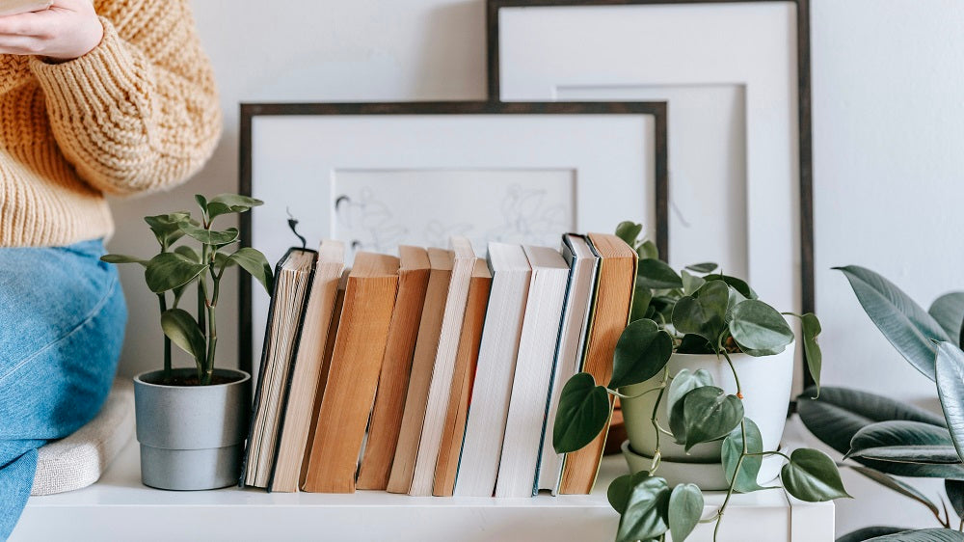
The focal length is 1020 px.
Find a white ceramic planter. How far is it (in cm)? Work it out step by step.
Position in the image: (757, 401)
Endpoints: (626, 430), (791, 380)
Size in pixels = sqrt((791 - 626)^2 + (430 - 380)^2) = 172 px
Actual size ≈ 13.7 cm
Distance = focal length * actual size / size in pixels = 1020 * 13.7 / 172 = 81.2 cm
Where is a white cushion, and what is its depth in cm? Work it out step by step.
Position in the image: (88, 446)
Endpoints: (40, 494), (133, 386)
Size in pixels = sqrt((133 - 40)^2 + (494 - 386)^2) = 143 px
Actual size ≈ 11.8 cm
Distance = focal length * actual size / size in pixels = 1020 * 11.8 / 143 = 84.2 cm
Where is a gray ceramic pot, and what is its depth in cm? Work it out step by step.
Position in the image: (191, 430)
Endpoints: (153, 486), (231, 370)
Size in pixels = sqrt((231 - 153)^2 + (486 - 370)^2) = 140 px
Actual size ≈ 11.2 cm
Distance = focal length * actual size / size in pixels = 1020 * 11.2 / 140 = 81.6 cm
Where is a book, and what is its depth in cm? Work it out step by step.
Position in the image: (602, 347)
Endpoints: (577, 494), (620, 239)
Size in pixels = sqrt((620 - 577)^2 + (494 - 239)^2) = 259 px
Actual size ≈ 20.2 cm
Distance = focal length * actual size / size in pixels = 1020 * 20.2 / 259 = 79.6 cm
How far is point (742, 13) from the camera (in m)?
1.039
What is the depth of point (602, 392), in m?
0.771
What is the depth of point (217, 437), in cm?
81.9
